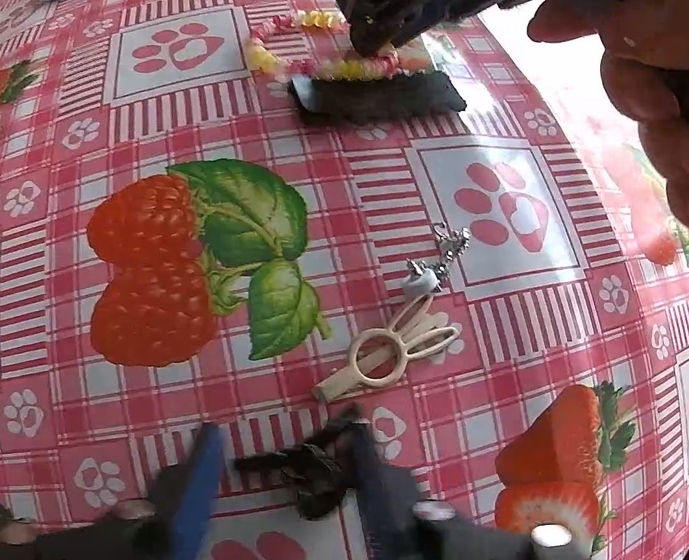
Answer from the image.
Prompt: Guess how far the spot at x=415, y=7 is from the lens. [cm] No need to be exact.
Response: Approximately 13 cm.

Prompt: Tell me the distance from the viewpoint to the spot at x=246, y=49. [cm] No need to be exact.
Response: 17 cm.

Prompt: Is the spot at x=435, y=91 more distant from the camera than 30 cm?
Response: nope

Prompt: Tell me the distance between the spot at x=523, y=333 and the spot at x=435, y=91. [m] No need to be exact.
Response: They're about 0.11 m apart.

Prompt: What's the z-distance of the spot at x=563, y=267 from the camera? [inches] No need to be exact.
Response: 6 in, roughly.

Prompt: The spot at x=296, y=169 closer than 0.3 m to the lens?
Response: yep

